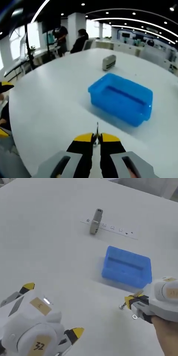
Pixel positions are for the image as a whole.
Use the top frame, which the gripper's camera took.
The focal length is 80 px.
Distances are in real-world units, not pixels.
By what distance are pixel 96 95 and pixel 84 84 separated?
129 millimetres

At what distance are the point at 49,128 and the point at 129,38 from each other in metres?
5.706

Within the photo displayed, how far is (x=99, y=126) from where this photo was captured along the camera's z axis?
0.575ft

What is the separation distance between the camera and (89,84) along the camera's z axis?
312 millimetres

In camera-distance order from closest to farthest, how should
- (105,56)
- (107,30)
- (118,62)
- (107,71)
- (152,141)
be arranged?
(152,141) < (107,71) < (118,62) < (105,56) < (107,30)

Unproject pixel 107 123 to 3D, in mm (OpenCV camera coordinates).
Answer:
(44, 86, 180)

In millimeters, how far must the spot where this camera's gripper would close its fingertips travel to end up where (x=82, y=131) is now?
64

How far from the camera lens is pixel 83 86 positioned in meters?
0.305

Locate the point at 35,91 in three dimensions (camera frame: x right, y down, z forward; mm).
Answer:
(-246, 5, 303)

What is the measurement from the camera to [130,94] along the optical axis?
244 millimetres

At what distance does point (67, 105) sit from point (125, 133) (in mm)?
181

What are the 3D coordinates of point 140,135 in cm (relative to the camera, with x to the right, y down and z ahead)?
(12.6, 11.4, 13.9)

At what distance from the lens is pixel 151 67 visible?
20.43 inches

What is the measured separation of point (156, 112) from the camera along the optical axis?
18.3cm

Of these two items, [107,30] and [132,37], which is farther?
[107,30]

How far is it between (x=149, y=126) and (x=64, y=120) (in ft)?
0.785

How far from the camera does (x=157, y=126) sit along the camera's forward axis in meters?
0.142

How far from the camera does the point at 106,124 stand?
0.587 ft

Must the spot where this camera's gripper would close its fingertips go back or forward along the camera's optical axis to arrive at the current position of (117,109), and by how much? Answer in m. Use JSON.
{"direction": "forward", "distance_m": 0.052}

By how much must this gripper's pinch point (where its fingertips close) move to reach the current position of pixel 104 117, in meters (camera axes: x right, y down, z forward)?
(0.025, 0.005, 0.074)

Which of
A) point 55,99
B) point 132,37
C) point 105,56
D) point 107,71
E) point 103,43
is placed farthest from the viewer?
point 132,37

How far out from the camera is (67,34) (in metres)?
3.224

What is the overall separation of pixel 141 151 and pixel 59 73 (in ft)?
1.574

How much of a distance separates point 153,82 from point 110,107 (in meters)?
0.328

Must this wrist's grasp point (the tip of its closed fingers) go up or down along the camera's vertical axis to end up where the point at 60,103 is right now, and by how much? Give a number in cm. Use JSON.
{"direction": "up", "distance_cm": 2.5}

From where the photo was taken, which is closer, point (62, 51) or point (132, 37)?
point (62, 51)

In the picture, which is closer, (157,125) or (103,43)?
(157,125)
